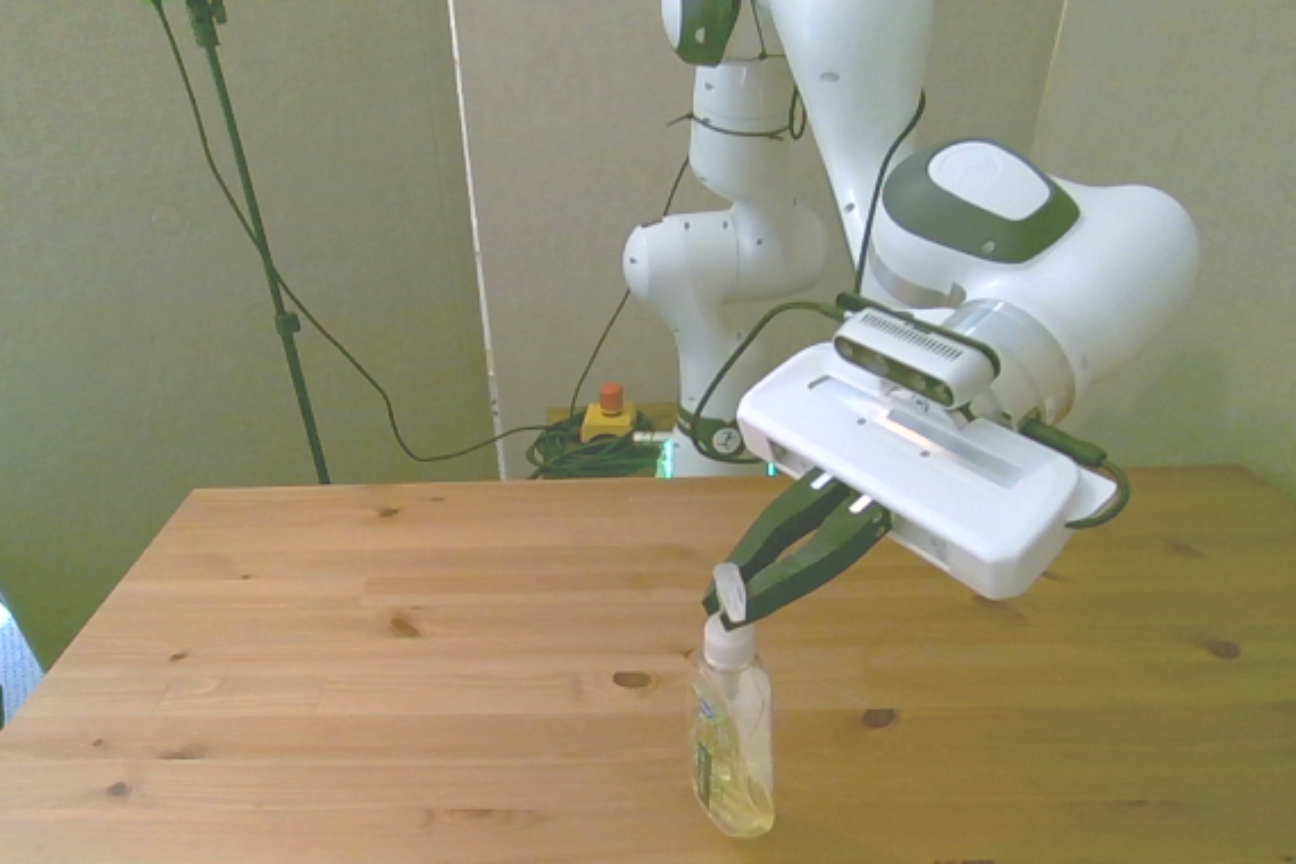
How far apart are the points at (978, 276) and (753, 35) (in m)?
0.41
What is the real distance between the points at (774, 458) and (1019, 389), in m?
0.14
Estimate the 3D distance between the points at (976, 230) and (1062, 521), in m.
0.18
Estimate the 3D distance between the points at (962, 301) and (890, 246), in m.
0.05
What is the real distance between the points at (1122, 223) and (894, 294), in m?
0.12
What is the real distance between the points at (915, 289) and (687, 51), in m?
0.40
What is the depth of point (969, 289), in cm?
50.8
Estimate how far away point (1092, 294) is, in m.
0.47
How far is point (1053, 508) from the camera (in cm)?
41.9
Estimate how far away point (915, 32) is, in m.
0.62
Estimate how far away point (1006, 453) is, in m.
0.45
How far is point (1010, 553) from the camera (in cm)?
41.3
